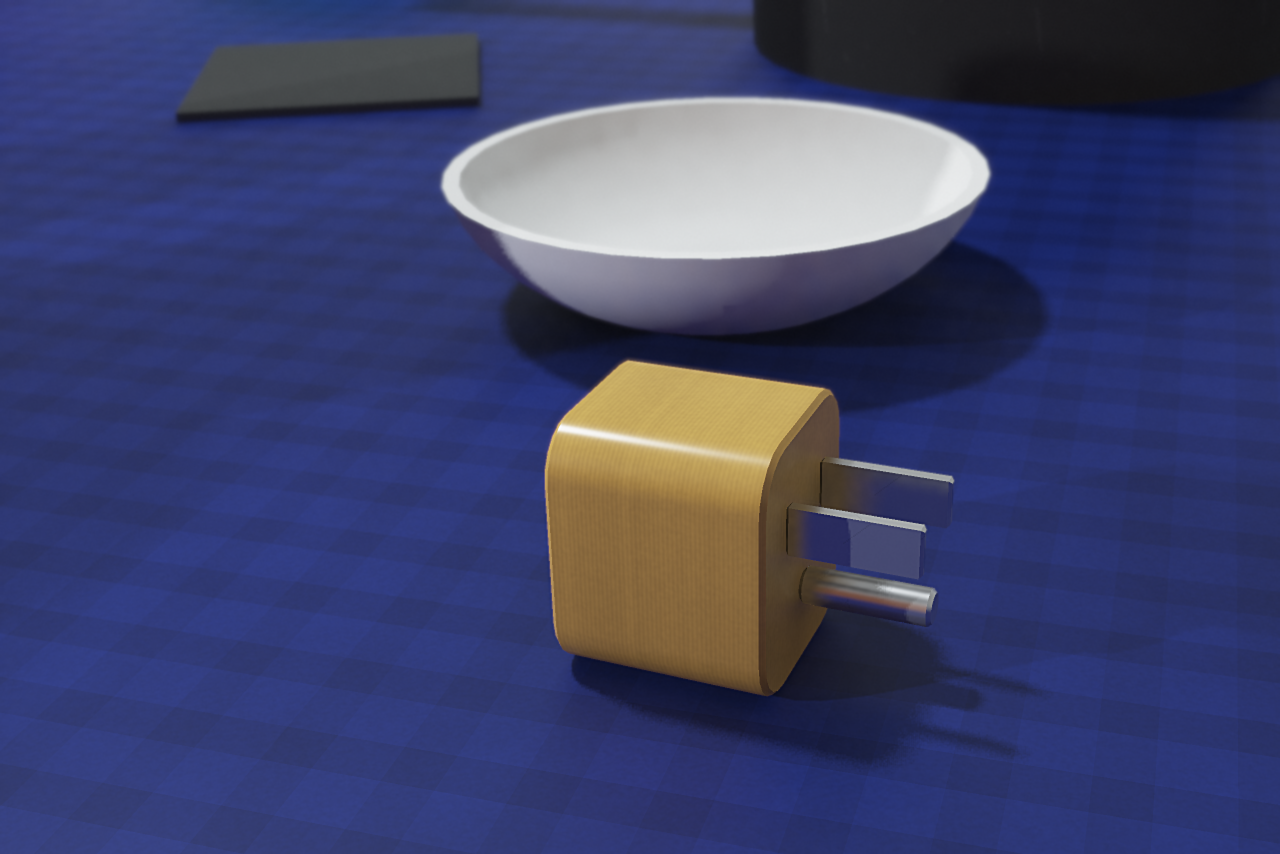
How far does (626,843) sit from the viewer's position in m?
0.18

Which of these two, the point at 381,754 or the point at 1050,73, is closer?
the point at 381,754

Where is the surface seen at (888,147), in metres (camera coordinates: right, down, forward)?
(0.051, -0.057, 0.342)

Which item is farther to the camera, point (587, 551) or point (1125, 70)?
point (1125, 70)

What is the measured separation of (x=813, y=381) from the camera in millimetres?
285

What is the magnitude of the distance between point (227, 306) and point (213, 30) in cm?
26.8

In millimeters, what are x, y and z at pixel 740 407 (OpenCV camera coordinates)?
(12, -2, 198)

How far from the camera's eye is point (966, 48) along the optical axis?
44.1 centimetres

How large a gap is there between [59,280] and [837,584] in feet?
0.68

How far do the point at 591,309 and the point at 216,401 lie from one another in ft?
0.22

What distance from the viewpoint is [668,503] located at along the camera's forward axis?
190 millimetres

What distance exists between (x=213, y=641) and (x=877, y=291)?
5.25 inches

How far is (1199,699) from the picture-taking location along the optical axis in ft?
0.65

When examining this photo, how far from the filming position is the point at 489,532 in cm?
24.1

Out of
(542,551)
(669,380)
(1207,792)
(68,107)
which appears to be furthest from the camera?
(68,107)

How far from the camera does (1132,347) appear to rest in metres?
0.29

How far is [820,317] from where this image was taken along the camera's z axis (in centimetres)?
29.5

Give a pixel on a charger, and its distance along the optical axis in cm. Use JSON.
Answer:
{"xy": [724, 526], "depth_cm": 18.8}
